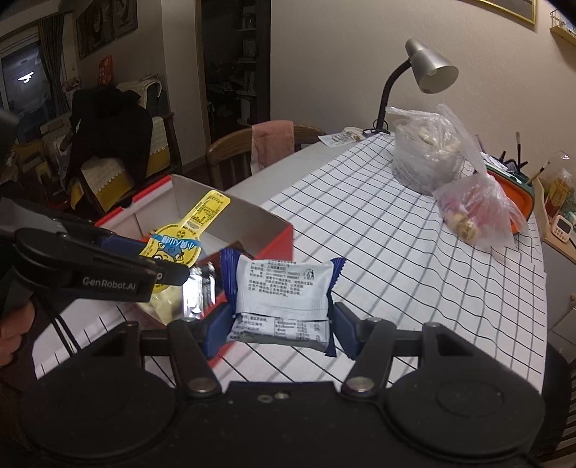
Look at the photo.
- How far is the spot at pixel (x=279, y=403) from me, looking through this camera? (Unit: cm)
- 5.1 cm
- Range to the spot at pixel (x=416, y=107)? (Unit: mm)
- 837 mm
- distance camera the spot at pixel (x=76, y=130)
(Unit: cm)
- 126.6 cm
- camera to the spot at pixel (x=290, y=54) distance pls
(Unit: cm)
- 101.5 cm
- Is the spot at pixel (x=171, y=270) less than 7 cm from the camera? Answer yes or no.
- No
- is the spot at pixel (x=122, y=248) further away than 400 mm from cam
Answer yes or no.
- No
